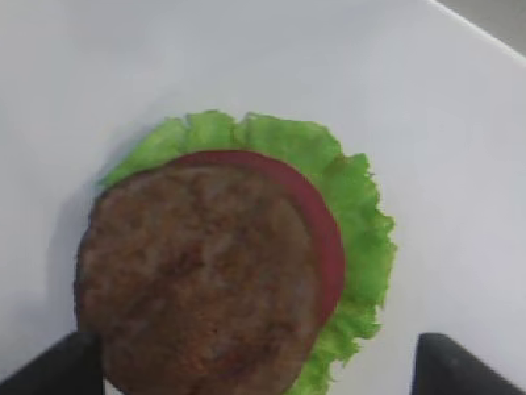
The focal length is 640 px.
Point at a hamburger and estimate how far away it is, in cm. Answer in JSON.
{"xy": [237, 249], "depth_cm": 22.4}
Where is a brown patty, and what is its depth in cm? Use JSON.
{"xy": [199, 281], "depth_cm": 22.5}
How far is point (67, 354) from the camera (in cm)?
10.5
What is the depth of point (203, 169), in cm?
22.7
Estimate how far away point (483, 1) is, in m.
0.257
